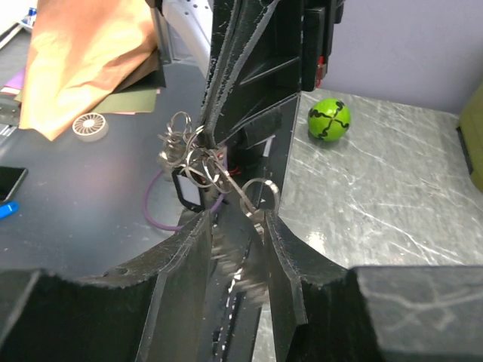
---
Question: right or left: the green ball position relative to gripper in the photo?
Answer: Right.

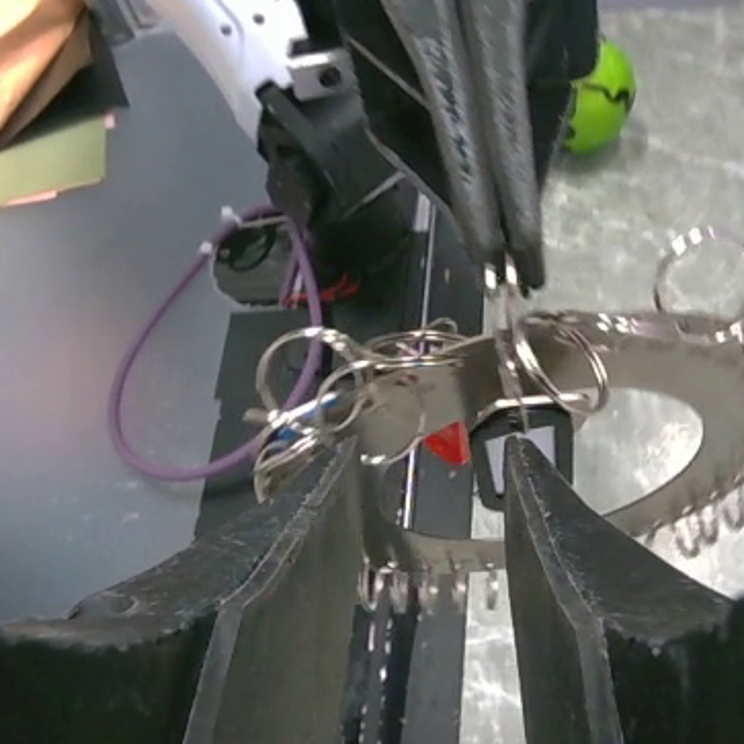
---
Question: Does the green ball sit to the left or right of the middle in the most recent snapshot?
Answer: Right.

